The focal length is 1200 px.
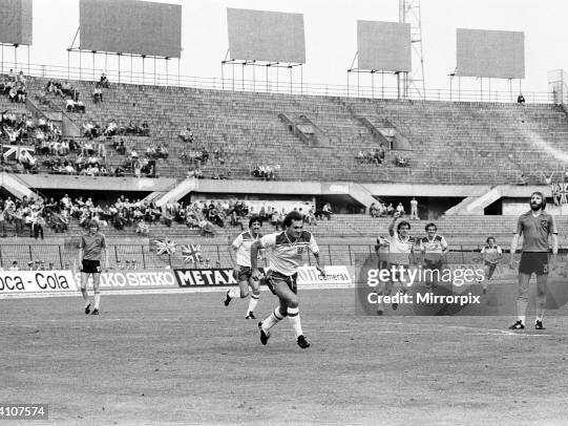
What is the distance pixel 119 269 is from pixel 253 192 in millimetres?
21621

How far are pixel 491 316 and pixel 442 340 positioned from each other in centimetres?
705

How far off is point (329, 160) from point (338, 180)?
266 centimetres

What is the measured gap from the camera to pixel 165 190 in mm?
63322

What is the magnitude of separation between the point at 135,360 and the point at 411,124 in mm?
64659

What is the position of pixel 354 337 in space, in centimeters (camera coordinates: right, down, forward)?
(113, 199, 1922)

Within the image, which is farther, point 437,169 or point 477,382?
point 437,169

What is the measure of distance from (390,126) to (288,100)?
271 inches

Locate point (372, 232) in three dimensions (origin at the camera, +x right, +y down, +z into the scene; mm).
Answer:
(4610, 1015, 62672)

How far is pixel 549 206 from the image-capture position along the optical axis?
2828 inches

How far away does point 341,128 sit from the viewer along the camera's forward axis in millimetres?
76277

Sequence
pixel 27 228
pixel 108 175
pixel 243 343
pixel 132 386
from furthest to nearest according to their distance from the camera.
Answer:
pixel 108 175, pixel 27 228, pixel 243 343, pixel 132 386

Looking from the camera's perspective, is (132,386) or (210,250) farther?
(210,250)

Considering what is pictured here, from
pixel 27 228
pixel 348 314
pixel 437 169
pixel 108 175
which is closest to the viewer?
pixel 348 314

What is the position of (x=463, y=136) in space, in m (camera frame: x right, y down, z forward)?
(11.75, -4.98, 78.38)

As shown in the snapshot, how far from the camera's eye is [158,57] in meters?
77.5

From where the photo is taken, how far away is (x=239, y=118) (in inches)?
2912

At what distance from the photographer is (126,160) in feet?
210

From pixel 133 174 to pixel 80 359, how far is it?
47.9 meters

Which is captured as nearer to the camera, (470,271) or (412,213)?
(470,271)

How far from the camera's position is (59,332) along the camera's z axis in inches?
825

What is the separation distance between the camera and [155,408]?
11.2 metres

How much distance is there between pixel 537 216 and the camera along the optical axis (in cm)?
2010
